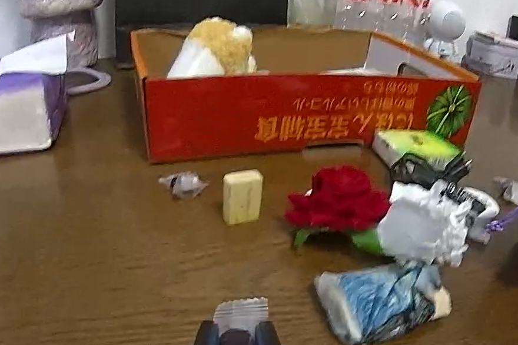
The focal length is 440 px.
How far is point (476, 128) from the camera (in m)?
0.464
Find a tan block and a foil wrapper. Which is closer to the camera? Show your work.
Tan block: pixel (241, 197), depth: about 27.0 cm
Foil wrapper: pixel (183, 184), depth: about 29.8 cm
Comparison: 27.0 < 29.8
Closer to the camera: tan block
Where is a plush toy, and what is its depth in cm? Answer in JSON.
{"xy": [218, 48], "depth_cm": 36.1}
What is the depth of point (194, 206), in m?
0.297
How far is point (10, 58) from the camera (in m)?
0.361
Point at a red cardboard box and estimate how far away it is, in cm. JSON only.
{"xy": [299, 116], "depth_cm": 35.1}
